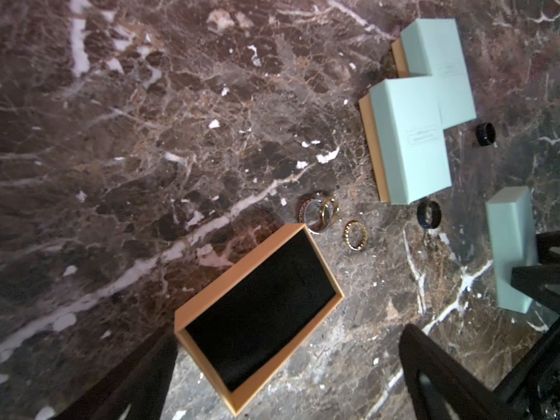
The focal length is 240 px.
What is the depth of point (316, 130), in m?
0.166
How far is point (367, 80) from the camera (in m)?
0.189
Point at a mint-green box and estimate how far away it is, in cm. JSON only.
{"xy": [404, 102], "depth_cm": 16.1}
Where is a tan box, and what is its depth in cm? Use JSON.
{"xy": [236, 397], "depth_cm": 10.7}
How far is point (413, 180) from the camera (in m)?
0.163
